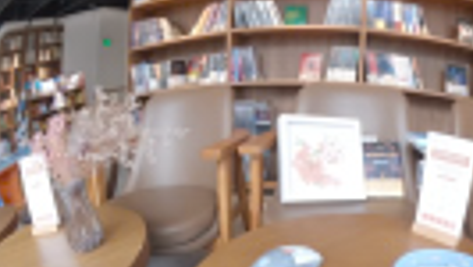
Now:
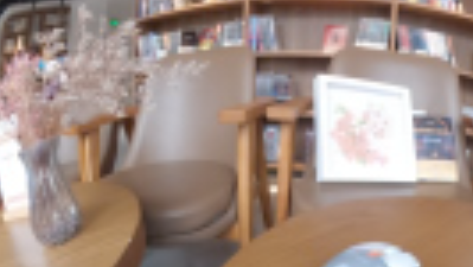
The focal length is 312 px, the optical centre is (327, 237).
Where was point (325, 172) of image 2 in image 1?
[287, 195]
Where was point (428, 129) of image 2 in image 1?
[377, 154]
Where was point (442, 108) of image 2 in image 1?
[392, 133]
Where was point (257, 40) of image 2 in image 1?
[239, 71]
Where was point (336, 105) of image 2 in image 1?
[296, 138]
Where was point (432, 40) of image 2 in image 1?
[398, 64]
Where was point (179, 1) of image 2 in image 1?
[168, 33]
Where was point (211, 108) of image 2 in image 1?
[197, 141]
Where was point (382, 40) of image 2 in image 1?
[351, 67]
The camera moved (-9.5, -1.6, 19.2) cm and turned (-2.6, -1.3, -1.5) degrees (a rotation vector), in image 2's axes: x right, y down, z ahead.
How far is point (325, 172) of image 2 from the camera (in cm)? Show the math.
Match in image 1: (287, 195)
Lens distortion: small
With the camera's turn undone = (287, 195) rotated by (2.6, 1.3, 1.5) degrees = (295, 180)
Parallax in x = 295 - 325 = -30 px
Pixels from centre = 295 - 327 = -32 px
Depth = (focal length * move right - pixels from centre * move ahead) / parallax = (312 * (-9.5) - (-32) * 19.2) / (-30) = (-2964 - (-614.4)) / (-30) = -2349.6 / (-30) = 78.3 cm
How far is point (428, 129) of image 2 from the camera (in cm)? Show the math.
Match in image 1: (377, 154)
Lens distortion: too large to triangulate
Depth by eye ≈ 88.8 cm
